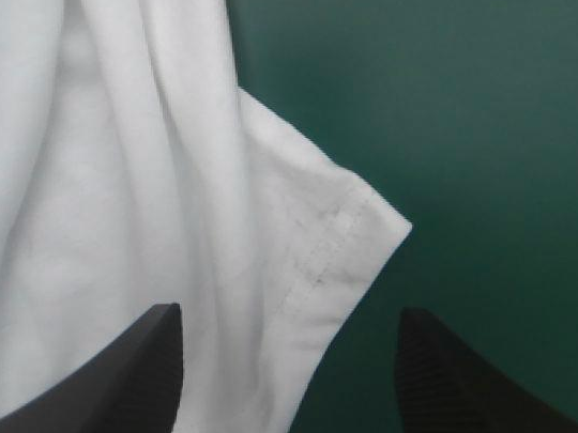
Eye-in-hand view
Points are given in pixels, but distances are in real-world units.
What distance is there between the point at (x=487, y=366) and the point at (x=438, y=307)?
83 millimetres
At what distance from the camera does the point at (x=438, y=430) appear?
95 millimetres
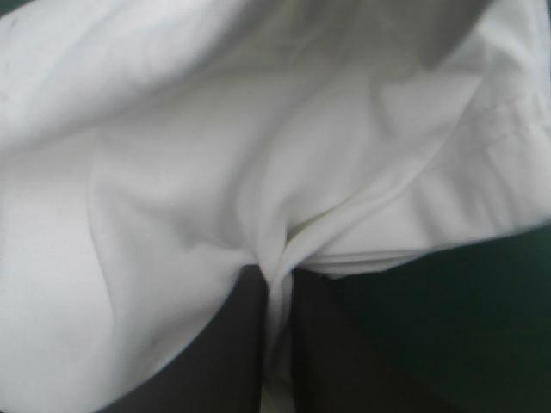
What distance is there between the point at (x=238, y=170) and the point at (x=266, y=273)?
27 millimetres
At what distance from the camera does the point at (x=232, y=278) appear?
111 millimetres
